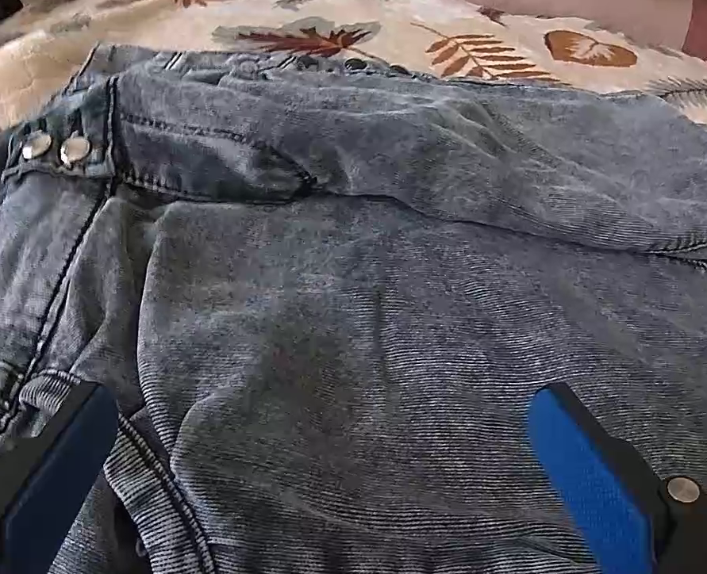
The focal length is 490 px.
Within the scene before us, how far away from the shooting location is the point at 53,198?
18.4 cm

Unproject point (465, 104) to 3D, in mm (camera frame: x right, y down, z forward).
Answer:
(65, -102, 258)

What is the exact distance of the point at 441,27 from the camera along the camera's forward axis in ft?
1.421

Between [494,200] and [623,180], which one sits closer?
[494,200]

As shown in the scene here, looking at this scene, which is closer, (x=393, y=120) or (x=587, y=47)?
(x=393, y=120)

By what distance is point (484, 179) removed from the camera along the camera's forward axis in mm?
214

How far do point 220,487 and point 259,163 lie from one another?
0.140 metres

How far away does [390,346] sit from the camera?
6.86 inches

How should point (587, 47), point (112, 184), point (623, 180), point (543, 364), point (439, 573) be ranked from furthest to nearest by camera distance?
point (587, 47)
point (623, 180)
point (112, 184)
point (543, 364)
point (439, 573)

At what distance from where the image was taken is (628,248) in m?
0.223

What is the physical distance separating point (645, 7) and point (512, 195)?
0.603 metres

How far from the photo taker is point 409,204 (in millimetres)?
221

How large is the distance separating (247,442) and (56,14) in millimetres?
525

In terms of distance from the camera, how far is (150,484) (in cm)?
11.9

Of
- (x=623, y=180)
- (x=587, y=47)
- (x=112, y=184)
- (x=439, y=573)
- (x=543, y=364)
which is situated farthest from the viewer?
(x=587, y=47)

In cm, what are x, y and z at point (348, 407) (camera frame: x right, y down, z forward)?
(-0.1, 3.9, 15.3)

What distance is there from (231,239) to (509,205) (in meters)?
0.126

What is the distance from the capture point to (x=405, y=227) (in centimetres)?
22.0

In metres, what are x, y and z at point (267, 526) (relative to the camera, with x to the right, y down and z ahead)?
(-0.022, 0.065, 0.119)

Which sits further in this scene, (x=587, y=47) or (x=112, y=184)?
(x=587, y=47)

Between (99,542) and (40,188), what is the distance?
15.7 centimetres

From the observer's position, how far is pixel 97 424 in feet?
0.308
